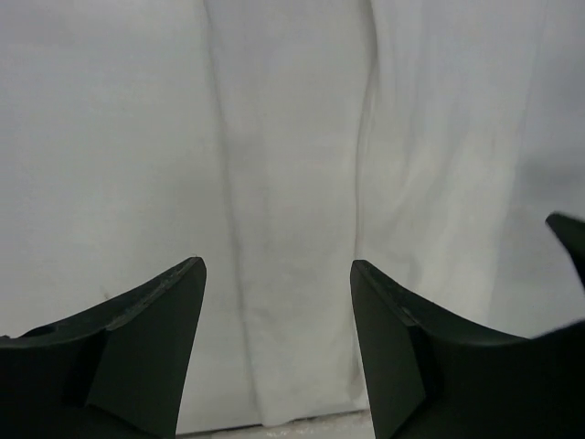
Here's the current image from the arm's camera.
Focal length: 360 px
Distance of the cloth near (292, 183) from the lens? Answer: about 23.6 centimeters
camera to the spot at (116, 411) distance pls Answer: about 7.6 centimeters
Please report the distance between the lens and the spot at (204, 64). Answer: about 19.5 centimeters
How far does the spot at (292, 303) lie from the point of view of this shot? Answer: about 27.7 centimeters
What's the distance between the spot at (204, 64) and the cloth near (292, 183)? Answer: about 8.8 centimeters
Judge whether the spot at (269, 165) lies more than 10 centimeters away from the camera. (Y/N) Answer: Y
